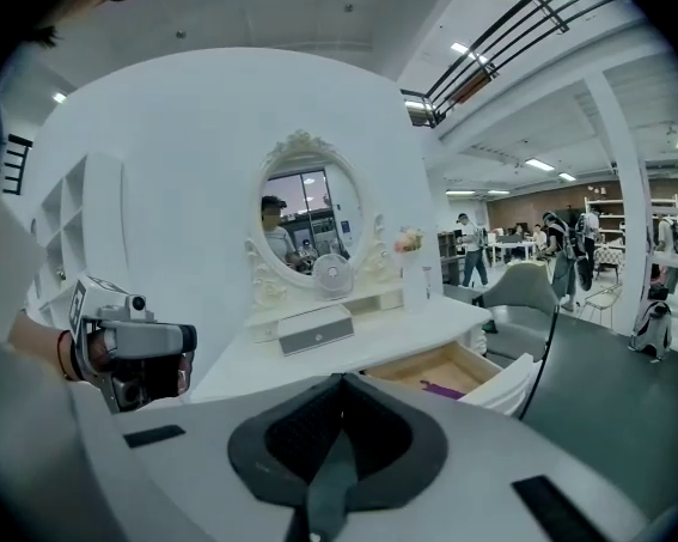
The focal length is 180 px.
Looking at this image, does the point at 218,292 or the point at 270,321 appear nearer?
the point at 270,321

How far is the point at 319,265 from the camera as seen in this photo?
2.409 feet

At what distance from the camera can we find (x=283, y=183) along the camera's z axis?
80.5 cm

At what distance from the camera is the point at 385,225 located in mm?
848

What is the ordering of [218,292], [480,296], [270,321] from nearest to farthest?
[270,321]
[218,292]
[480,296]

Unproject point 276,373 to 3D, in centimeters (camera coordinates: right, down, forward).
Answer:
(-17.4, 28.2, 44.1)

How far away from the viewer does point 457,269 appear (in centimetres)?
356.2

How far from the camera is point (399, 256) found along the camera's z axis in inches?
25.62

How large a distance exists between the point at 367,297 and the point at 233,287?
614mm

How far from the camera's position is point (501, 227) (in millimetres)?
4510

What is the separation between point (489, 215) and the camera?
4.878 m

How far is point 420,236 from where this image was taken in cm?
59.9

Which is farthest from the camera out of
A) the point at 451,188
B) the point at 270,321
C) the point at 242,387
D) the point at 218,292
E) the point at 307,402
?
the point at 451,188

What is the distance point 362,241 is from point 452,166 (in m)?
4.045

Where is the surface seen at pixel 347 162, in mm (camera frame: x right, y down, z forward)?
(36, -498, 769)

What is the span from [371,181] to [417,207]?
277 mm

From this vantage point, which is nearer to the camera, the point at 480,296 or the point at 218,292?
the point at 218,292

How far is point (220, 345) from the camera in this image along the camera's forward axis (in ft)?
2.532

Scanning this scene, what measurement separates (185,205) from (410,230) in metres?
1.006

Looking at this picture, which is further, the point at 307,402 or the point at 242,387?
the point at 242,387

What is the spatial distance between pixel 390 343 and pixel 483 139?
3.500m

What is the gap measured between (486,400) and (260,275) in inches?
33.57

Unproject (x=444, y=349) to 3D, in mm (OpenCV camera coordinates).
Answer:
(370, 273, 545)
